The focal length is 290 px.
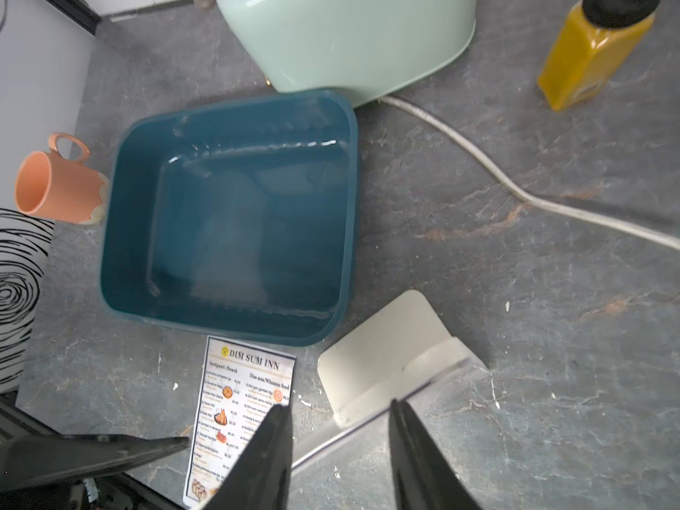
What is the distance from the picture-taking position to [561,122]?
0.934 feet

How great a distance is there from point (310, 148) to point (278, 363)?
10.13 inches

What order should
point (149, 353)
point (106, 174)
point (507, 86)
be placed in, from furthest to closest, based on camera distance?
1. point (106, 174)
2. point (149, 353)
3. point (507, 86)

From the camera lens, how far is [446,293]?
303mm

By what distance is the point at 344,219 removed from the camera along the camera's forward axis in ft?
1.128

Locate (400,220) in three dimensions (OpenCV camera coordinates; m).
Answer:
(0.069, -0.037, 0.328)

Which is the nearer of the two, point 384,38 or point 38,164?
point 384,38

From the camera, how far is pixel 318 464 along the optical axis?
1.079 ft

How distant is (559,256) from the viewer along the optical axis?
10.77 inches

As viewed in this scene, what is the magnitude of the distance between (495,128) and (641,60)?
13.2 centimetres

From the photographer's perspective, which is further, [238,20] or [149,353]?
[149,353]

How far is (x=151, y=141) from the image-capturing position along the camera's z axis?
407 mm

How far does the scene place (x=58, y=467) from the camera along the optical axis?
0.475 ft

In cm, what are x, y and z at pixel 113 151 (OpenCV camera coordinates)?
(-40.4, -17.3, 50.9)

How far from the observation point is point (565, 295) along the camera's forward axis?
0.882ft

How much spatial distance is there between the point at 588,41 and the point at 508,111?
9.0cm

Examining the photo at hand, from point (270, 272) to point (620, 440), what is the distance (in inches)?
14.85

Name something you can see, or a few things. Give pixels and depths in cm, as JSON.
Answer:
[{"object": "holder", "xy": [386, 357], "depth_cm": 30.9}]
